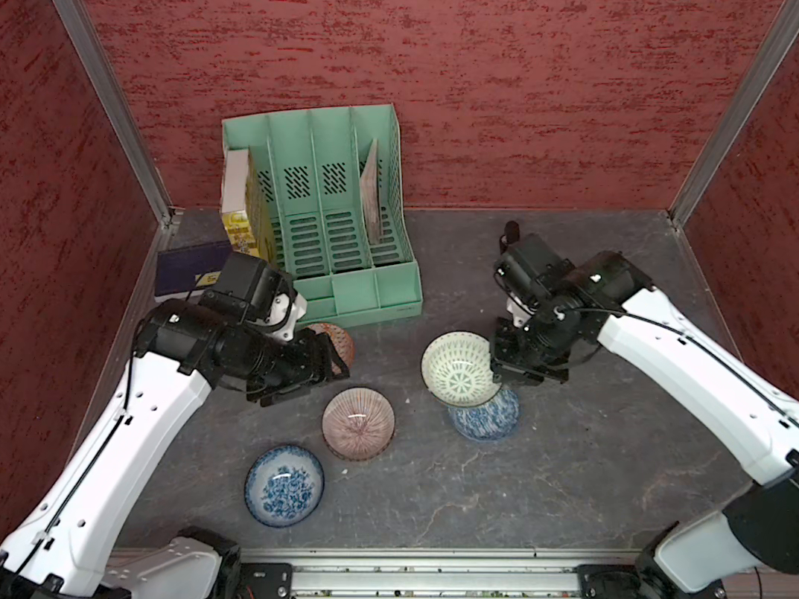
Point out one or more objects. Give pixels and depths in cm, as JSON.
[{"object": "pink brown striped bowl", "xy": [358, 422], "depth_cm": 88.9}, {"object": "thin book in organizer", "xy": [373, 208], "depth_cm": 112.5}, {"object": "blue floral rimmed bowl", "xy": [284, 485], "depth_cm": 83.9}, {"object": "aluminium mounting rail", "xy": [336, 594], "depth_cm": 76.7}]
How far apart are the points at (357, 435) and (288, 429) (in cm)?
12.4
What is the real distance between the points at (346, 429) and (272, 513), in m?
0.163
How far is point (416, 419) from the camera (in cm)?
92.3
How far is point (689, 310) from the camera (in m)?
1.073
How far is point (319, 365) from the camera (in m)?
0.641
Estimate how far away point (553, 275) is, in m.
0.595
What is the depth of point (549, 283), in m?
0.588
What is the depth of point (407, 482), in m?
0.860
